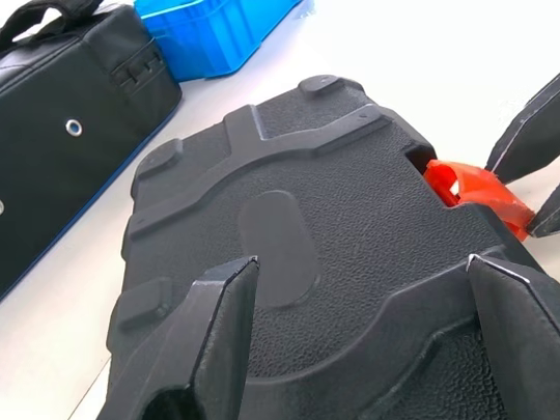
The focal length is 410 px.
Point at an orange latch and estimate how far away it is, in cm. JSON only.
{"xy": [472, 191], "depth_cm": 14.4}
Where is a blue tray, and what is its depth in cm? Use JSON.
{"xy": [218, 32], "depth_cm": 44.0}
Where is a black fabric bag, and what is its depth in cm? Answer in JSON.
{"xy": [61, 103], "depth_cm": 32.7}
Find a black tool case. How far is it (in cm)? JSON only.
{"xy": [310, 260], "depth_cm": 13.4}
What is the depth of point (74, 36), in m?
0.34
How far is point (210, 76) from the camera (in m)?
0.46
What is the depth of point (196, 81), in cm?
47.4
